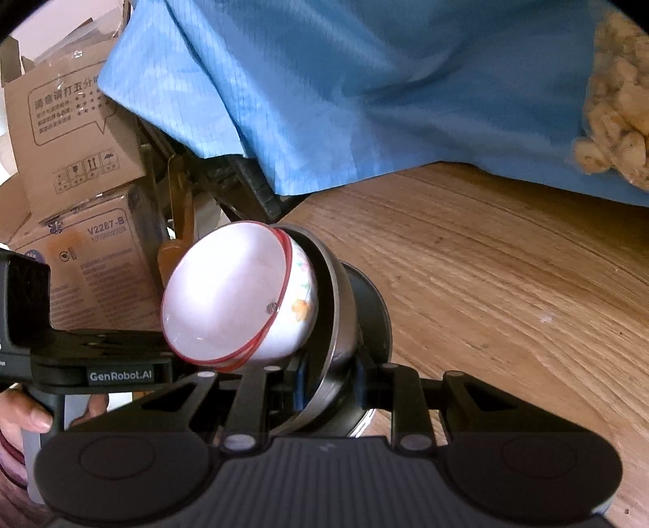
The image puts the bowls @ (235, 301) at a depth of 6.0 inches.
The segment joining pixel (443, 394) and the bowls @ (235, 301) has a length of 4.4 inches.
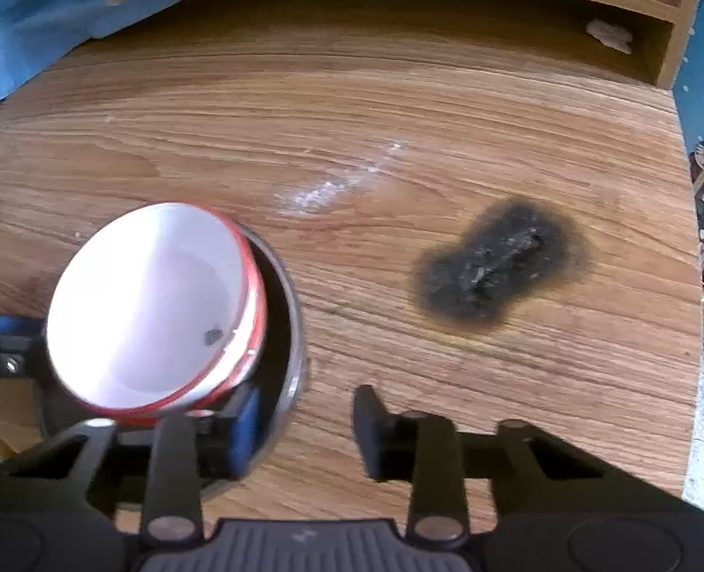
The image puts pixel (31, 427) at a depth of 8.2 inches.
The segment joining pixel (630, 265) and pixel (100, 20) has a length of 19.5 inches.
